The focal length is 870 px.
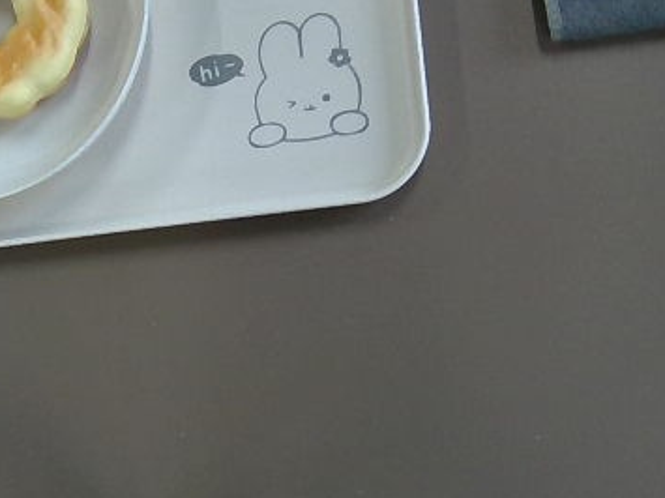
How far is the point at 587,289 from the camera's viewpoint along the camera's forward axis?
15.63 inches

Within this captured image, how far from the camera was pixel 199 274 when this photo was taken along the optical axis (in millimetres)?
431

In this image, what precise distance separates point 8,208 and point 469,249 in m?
0.241

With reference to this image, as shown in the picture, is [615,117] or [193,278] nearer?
[615,117]

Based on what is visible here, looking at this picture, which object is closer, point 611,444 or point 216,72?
point 611,444

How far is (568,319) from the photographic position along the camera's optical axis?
0.397 meters

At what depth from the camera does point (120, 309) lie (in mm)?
437

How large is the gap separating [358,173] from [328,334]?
0.258 feet

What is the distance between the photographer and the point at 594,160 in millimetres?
403

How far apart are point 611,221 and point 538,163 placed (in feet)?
0.135

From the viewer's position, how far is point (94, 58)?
0.448 m

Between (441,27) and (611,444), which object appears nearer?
(611,444)

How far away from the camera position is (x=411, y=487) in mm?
401

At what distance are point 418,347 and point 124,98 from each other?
197 millimetres

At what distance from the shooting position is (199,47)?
0.442 metres

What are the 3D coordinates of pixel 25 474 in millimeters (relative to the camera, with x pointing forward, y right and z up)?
(437, -160, -118)

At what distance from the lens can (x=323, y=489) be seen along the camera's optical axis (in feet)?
1.339

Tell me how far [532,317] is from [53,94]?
0.266m

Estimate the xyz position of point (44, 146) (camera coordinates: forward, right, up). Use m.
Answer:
(0.447, -0.152, 0.054)

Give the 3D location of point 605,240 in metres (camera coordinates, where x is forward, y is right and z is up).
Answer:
(0.398, 0.121, 0.003)

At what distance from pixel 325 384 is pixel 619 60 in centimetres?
19.9
